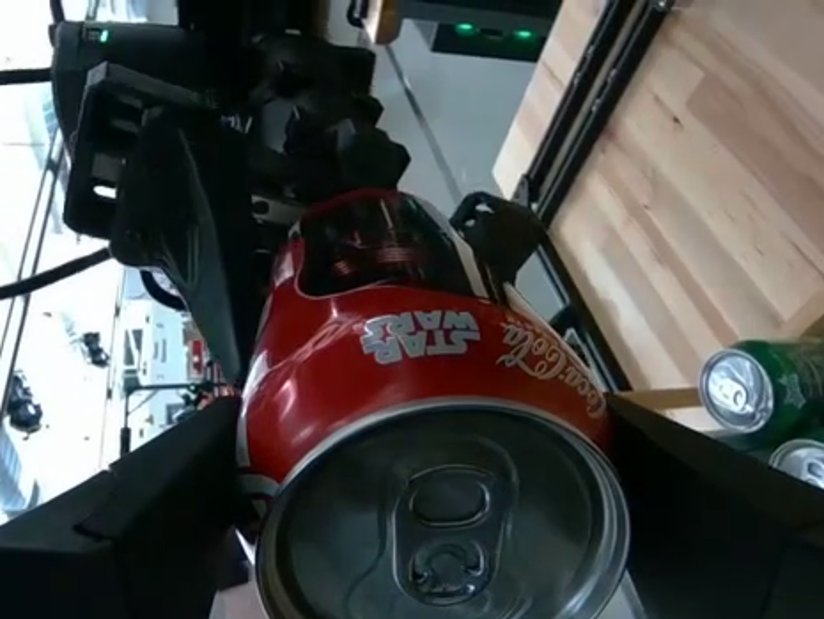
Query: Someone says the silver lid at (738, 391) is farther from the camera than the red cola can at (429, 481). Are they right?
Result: yes
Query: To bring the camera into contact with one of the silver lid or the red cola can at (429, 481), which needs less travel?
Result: the red cola can
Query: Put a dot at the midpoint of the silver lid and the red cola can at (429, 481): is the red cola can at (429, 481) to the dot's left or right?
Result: left
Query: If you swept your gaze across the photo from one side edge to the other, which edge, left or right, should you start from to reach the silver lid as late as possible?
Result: left
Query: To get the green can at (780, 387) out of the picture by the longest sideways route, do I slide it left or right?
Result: left
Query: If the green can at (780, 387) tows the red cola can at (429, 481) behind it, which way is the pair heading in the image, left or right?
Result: right
